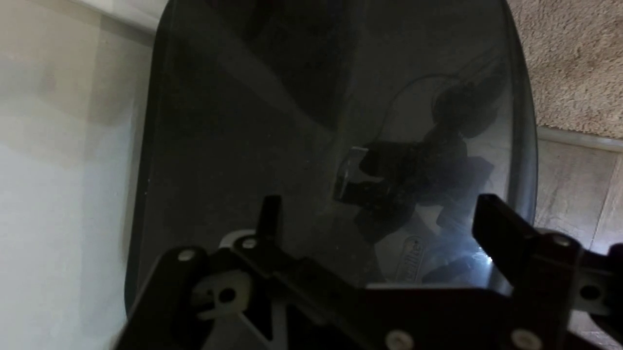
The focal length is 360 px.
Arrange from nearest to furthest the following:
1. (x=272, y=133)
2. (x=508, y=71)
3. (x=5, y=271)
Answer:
(x=508, y=71) < (x=272, y=133) < (x=5, y=271)

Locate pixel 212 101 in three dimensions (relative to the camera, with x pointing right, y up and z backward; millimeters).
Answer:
(-76, 57, -269)

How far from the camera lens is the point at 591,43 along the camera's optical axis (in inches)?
26.97

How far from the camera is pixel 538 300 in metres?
0.083

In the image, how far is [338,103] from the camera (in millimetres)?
238

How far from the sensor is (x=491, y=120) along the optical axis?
0.221 meters

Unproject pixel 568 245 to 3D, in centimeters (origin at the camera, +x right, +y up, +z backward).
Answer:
(8.1, -2.2, -11.4)

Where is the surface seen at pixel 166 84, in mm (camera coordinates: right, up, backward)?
(-117, 73, -284)

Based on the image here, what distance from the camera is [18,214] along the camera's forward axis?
28.8 cm

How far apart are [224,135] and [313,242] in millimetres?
103

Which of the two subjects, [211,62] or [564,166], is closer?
[211,62]

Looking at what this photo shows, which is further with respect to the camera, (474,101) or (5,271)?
(5,271)

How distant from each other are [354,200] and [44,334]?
12.73 inches

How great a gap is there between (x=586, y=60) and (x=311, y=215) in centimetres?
73.3

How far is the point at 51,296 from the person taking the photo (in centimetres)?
33.1

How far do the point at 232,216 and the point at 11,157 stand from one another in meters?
0.177

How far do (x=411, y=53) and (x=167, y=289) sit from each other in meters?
0.198

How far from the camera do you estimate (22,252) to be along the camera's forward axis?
298mm

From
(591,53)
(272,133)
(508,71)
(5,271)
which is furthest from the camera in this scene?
(591,53)

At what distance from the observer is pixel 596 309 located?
4.51 inches

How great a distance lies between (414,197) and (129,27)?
304 millimetres

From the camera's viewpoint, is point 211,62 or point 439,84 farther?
point 211,62

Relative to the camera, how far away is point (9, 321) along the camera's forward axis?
0.983 ft
